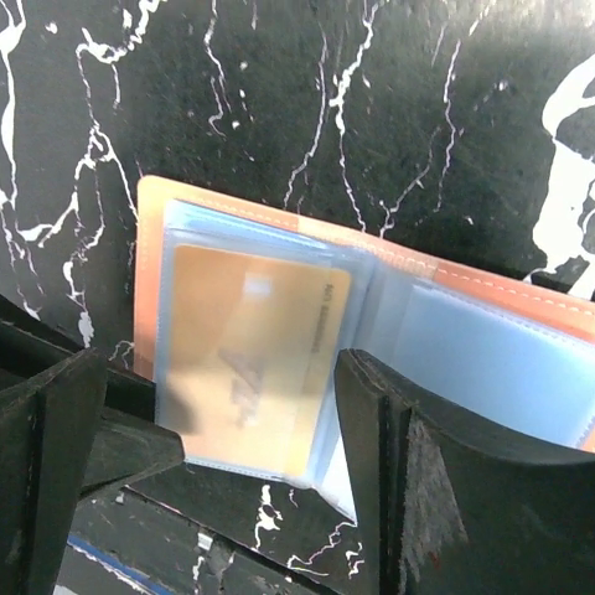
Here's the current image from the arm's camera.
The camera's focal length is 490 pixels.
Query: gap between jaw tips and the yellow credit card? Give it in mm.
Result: 20 millimeters
